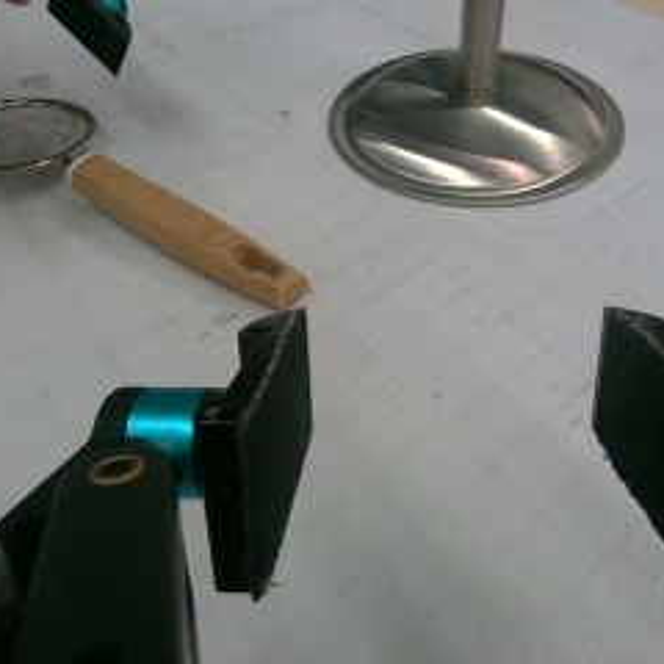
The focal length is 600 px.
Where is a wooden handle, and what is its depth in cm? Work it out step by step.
Position in the image: (153, 214)
Endpoints: (171, 255), (200, 208)
Span in pixels = sqrt((200 - 171)^2 + (255 - 208)^2) = 55 px
Actual span ≈ 2.2 cm
Depth = focal length * actual span / span in pixels = 600 * 2.2 / 55 = 24.0 cm
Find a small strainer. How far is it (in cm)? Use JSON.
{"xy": [40, 128], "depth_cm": 31.5}
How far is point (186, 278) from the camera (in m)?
0.239
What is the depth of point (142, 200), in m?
0.243
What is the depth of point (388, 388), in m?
0.201
